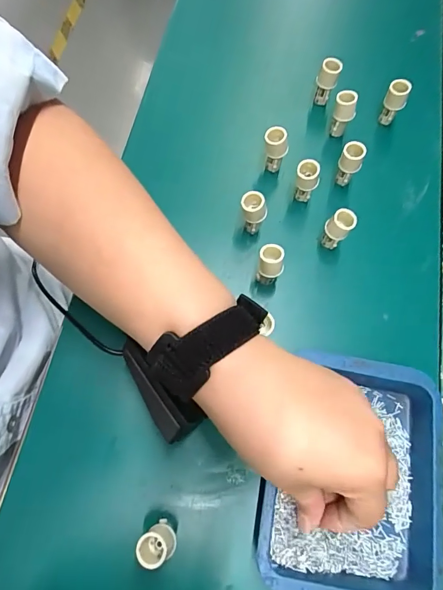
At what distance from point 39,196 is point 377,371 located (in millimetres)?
257

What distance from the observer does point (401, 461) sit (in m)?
0.287

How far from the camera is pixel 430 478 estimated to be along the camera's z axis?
0.881ft

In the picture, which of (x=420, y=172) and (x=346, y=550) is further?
(x=420, y=172)

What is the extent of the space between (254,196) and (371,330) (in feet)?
0.490

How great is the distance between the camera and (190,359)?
0.208 m

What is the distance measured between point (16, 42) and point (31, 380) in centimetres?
22.5

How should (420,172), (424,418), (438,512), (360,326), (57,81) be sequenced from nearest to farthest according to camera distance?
(57,81), (438,512), (424,418), (360,326), (420,172)

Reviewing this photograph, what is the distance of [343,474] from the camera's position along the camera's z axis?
0.651ft

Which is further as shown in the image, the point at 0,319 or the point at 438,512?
the point at 0,319

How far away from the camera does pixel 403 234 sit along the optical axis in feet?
1.135

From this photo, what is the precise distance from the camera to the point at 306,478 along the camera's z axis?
0.206 m

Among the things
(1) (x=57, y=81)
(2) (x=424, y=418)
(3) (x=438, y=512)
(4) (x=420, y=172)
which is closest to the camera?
(1) (x=57, y=81)

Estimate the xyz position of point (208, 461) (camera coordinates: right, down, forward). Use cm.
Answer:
(-1.0, 12.4, 28.7)

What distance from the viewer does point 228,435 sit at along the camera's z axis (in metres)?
0.214

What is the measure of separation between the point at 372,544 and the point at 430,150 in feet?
1.155

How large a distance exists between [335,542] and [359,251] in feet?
0.748

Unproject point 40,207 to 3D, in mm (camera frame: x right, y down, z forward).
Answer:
(-106, -51, 226)

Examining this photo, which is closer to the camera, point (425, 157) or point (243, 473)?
point (243, 473)

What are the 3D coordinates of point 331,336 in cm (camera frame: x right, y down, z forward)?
(9.4, 3.5, 33.1)

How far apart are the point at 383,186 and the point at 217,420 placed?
0.917ft

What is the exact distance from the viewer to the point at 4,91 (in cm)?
19.4

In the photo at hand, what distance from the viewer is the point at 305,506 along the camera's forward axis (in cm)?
24.2
